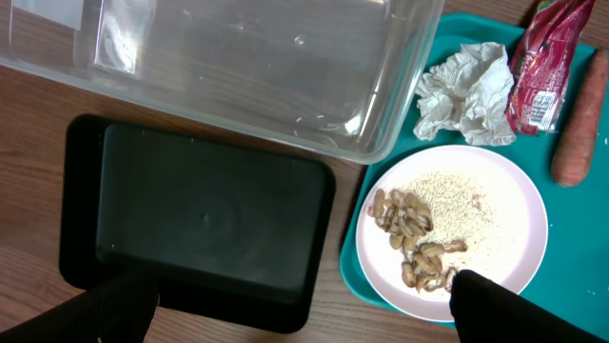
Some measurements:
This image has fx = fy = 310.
Tell me which way the black tray at <153, 219> should move sideways to be centred in the frame.
=> Right
The plate at <470, 161> left or right of gripper?
=> Right
From what you can see on screen, is the plate at <470, 161> up or down from the black tray at <153, 219>?
=> Up
